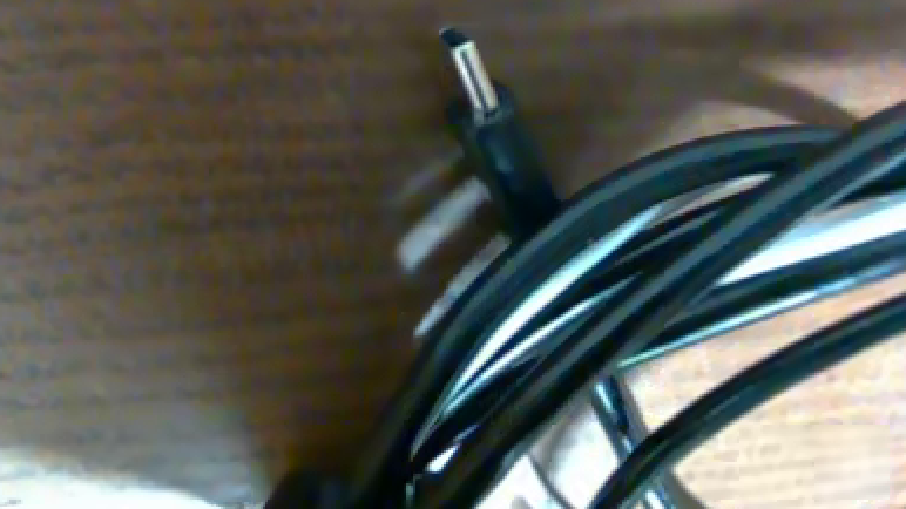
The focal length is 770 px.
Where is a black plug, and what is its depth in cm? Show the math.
Position in the image: (482, 116)
Edge pixels: (442, 30), (540, 225)
Size in the image = sqrt((540 - 442)**2 + (225 - 30)**2) = 218 px
True size ~ 2.2 cm
Distance from the camera = focal length * true size / size in the image = 770 * 2.2 / 218 = 7.8 cm
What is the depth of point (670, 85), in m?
0.080
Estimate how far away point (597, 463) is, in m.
0.097
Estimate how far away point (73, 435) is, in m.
0.086
